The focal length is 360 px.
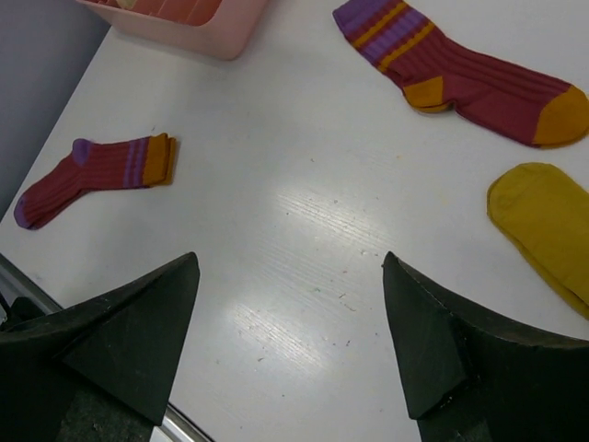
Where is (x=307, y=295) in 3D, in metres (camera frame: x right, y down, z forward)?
(0.007, 0.090, 0.430)

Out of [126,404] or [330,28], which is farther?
[330,28]

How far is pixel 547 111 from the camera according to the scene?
375 mm

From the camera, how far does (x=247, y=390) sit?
0.428 m

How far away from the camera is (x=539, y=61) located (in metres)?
0.404

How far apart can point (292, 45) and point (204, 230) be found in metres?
0.292

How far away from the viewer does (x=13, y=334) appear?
68 millimetres

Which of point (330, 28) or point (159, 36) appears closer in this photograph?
point (330, 28)

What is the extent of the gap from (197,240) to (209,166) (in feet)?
0.355

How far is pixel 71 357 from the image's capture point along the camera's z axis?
6.9cm

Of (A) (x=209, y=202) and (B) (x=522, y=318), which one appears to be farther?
(A) (x=209, y=202)

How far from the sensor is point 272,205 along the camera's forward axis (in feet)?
1.546

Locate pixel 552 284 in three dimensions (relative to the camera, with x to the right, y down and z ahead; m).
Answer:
(0.245, 0.063, 0.350)

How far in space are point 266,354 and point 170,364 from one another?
1.085 feet

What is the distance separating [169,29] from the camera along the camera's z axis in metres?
0.524

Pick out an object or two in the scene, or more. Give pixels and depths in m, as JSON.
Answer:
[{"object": "yellow sock", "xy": [543, 221], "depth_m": 0.360}]

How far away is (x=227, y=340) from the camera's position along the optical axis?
450 mm

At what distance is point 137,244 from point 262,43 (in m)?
0.350
